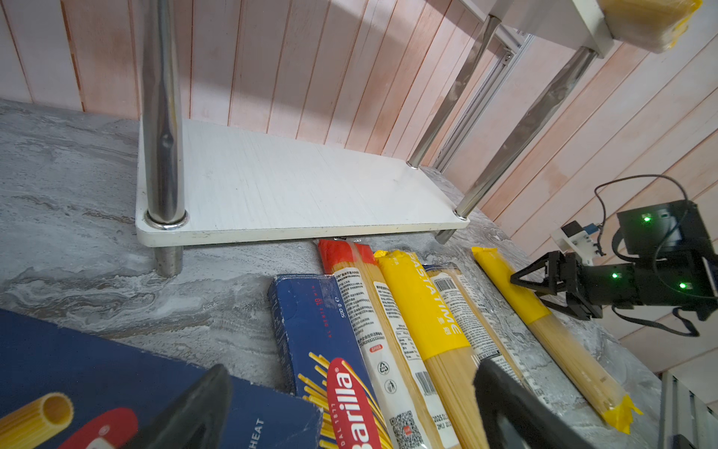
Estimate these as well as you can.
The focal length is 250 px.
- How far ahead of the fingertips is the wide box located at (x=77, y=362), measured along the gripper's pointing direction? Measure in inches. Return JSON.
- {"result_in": 1.1}
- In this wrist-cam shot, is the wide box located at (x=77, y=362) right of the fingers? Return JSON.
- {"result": false}
